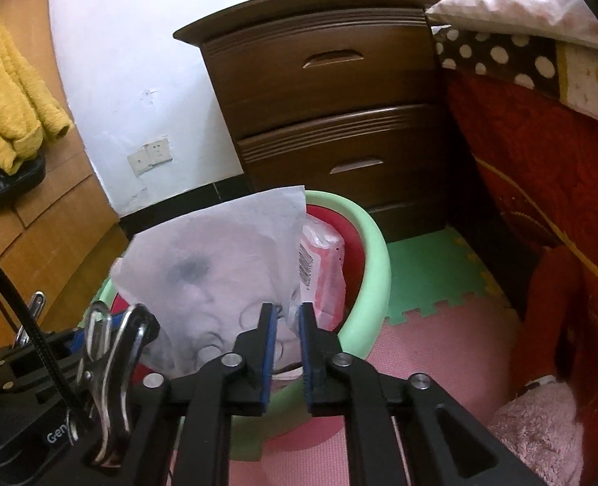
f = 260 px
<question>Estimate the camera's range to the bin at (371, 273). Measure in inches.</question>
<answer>About 5.4 inches.</answer>
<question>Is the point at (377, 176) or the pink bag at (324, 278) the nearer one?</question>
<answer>The pink bag at (324, 278).</answer>
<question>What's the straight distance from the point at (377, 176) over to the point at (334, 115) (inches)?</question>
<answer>About 5.6 inches.</answer>
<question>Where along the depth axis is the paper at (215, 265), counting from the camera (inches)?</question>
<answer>About 5.0 inches.</answer>
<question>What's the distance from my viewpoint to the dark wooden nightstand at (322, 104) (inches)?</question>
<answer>About 14.7 inches.</answer>
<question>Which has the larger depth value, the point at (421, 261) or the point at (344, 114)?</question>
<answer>The point at (421, 261).</answer>
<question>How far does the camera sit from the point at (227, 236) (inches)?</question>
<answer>About 4.9 inches.</answer>
